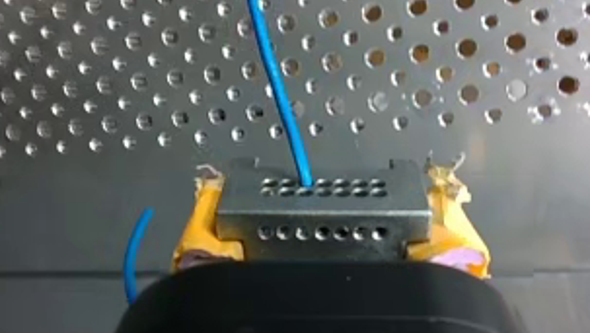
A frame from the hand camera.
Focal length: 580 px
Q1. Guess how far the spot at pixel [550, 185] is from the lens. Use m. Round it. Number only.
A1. 0.25

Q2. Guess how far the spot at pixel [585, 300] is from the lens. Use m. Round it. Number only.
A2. 0.25

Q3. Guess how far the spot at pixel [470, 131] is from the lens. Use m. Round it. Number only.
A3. 0.25

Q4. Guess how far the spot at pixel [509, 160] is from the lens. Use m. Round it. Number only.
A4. 0.25

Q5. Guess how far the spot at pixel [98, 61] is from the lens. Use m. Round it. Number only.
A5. 0.30

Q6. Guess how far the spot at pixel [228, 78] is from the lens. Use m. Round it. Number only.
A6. 0.28

